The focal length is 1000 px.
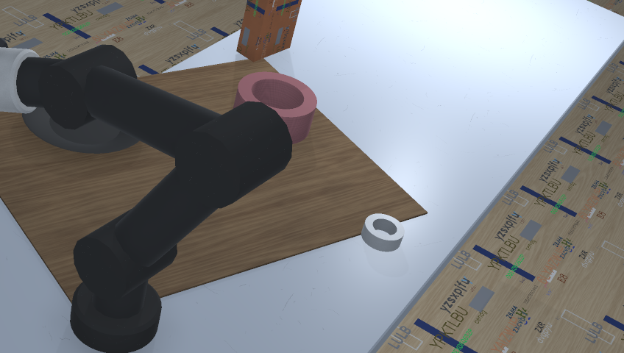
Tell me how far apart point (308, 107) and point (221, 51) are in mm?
239

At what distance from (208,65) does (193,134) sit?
27.90 inches

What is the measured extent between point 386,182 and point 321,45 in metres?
0.370

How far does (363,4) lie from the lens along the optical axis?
1.818 meters

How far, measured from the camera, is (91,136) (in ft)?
4.261

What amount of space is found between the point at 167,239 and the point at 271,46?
2.307 ft

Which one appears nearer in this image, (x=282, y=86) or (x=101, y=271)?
(x=101, y=271)

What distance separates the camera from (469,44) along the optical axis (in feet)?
5.874

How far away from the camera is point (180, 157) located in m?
0.842

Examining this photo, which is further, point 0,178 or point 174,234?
point 0,178

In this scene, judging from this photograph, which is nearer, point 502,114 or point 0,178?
point 0,178

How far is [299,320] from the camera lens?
3.699ft

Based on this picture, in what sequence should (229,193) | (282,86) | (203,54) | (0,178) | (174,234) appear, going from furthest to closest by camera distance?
1. (203,54)
2. (282,86)
3. (0,178)
4. (174,234)
5. (229,193)

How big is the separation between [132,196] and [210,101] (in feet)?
0.849

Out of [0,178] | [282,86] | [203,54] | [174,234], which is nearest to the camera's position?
[174,234]

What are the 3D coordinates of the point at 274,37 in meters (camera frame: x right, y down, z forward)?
(-0.058, -0.218, 1.564)

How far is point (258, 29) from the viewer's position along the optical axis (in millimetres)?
1524

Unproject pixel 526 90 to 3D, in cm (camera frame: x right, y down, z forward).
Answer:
(36.5, -14.6, 169.9)

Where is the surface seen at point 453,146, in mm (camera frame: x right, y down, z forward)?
(213, -45, 1501)

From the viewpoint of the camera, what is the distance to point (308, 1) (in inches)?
69.89

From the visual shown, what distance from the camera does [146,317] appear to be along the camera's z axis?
1.024 meters

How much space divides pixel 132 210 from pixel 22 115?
0.406 m

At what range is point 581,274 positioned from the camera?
276.1 centimetres
